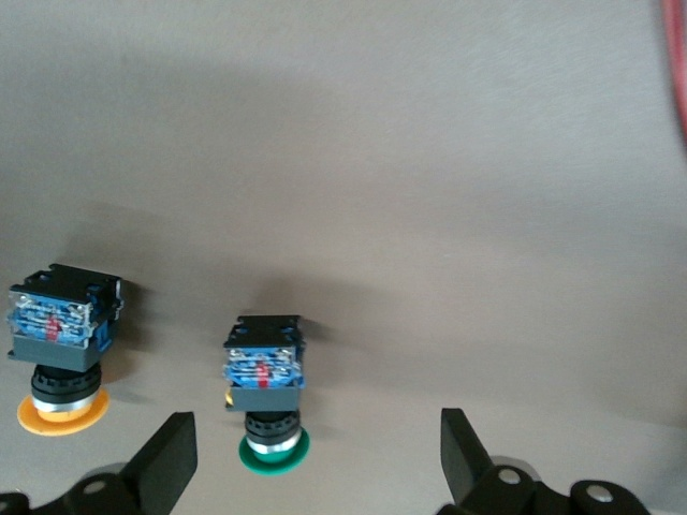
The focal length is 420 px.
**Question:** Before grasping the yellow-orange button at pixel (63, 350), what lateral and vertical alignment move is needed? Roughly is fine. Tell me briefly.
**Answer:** 0.12 m left and 0.02 m up.

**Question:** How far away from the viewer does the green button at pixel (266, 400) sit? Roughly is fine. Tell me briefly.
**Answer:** Close to 0.20 m.

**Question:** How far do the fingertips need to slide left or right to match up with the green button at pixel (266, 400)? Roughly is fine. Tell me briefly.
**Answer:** Around 0.03 m left.

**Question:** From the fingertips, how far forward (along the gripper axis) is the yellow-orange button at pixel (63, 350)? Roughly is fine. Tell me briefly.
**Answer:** Something like 0.03 m.

